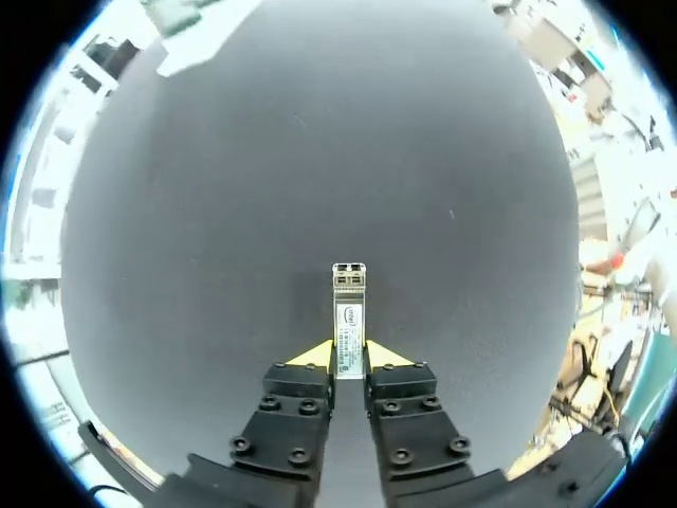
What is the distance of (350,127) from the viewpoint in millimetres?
117

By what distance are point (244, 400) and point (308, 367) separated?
0.075 metres

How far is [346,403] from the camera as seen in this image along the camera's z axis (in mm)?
109

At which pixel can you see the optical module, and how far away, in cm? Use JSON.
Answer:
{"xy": [349, 319], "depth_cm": 9.9}

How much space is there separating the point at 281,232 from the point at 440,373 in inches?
4.76

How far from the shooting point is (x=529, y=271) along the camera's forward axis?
0.380ft

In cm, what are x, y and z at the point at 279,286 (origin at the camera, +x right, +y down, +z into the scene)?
(-3.6, 1.4, 11.3)

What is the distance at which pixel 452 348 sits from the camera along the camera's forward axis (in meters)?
0.112

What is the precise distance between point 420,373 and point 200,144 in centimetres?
18.6

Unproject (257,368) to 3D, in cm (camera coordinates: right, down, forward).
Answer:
(-5.3, 6.4, 11.0)

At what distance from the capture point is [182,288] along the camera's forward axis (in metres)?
0.111

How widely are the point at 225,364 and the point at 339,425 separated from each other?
78 mm

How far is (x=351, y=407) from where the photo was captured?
10.9 cm

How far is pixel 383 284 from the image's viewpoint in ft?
0.372

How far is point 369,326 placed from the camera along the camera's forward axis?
112 mm
